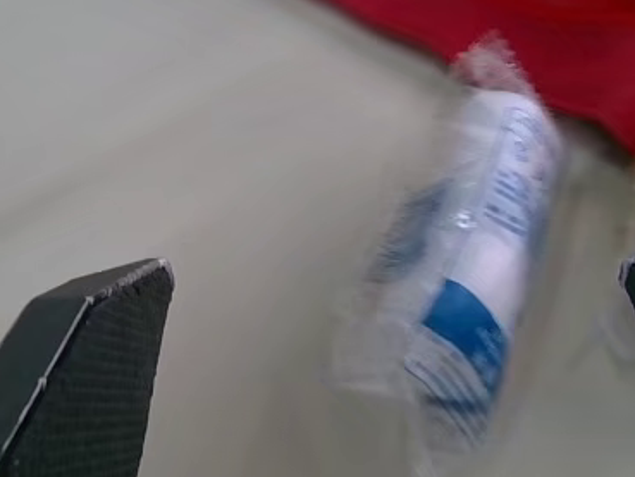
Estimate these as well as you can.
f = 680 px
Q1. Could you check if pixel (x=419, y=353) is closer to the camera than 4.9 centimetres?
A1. No

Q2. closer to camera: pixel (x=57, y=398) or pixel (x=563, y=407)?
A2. Looking at pixel (x=57, y=398) and pixel (x=563, y=407), the camera sits closer to pixel (x=57, y=398).

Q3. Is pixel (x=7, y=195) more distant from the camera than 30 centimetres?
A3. No

